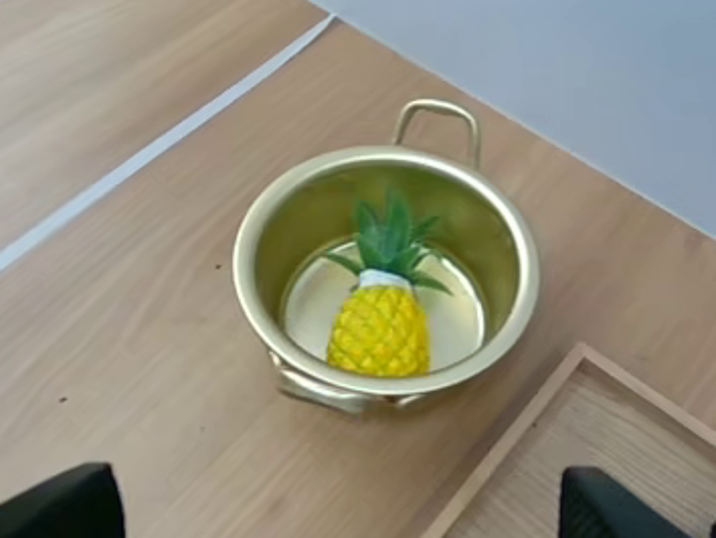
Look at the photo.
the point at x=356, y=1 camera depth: 62.2 cm.
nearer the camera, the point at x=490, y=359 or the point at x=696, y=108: The point at x=490, y=359.
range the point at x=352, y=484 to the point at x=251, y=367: 9.3 cm.
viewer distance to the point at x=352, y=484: 42.6 cm.
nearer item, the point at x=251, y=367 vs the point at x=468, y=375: The point at x=468, y=375.
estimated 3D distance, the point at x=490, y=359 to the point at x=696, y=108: 21.6 cm.
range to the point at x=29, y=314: 48.6 cm.
